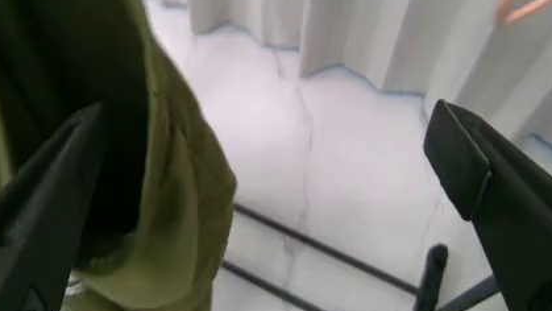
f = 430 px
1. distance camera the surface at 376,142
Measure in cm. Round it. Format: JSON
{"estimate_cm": 124}
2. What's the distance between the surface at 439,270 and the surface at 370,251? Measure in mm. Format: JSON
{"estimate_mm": 154}
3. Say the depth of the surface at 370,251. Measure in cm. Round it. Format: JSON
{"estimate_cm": 107}
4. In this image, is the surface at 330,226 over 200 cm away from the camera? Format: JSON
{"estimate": false}
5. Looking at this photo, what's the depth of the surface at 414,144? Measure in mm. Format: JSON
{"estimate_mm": 1238}
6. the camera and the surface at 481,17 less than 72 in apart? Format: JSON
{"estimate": true}
